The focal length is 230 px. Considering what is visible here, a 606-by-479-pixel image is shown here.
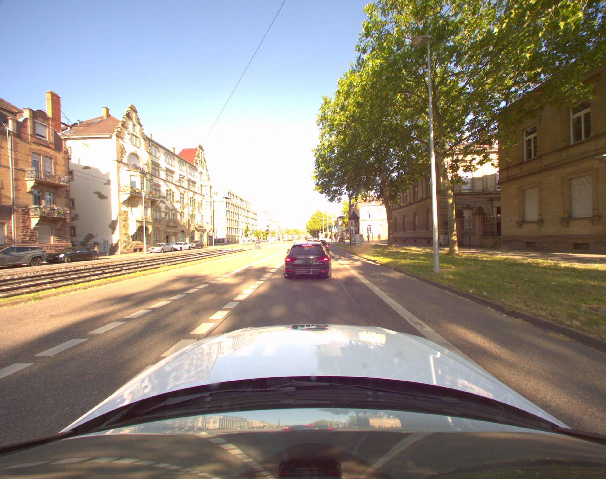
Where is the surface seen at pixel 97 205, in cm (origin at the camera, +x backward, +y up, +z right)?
(-3072, 439, -2846)

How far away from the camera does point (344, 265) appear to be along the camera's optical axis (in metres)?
12.5

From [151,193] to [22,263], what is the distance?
72.6 ft

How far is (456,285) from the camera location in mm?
6293

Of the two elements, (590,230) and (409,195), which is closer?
(590,230)

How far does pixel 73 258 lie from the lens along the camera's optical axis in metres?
20.6

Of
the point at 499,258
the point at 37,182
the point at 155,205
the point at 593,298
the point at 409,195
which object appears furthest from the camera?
the point at 155,205

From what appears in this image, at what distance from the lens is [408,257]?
1334cm

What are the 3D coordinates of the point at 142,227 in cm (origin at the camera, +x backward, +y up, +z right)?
(-3505, 158, -2554)

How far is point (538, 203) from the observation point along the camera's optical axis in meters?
13.9

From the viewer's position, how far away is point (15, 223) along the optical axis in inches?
794

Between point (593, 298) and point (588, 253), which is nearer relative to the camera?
point (593, 298)

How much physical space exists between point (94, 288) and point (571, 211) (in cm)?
2170

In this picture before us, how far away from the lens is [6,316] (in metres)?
4.67

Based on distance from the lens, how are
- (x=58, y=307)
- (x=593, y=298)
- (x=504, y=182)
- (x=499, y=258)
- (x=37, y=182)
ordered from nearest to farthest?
(x=593, y=298) < (x=58, y=307) < (x=499, y=258) < (x=504, y=182) < (x=37, y=182)

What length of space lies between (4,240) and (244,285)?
88.8 feet

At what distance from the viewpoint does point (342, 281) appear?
316 inches

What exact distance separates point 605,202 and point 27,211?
41.2 metres

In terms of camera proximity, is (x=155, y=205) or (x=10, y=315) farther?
(x=155, y=205)

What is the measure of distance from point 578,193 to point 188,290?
18.9m

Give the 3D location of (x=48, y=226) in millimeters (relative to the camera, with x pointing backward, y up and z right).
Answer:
(-22875, 1140, -26135)

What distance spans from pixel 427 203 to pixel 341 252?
12106 mm

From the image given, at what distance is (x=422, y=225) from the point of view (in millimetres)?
28116
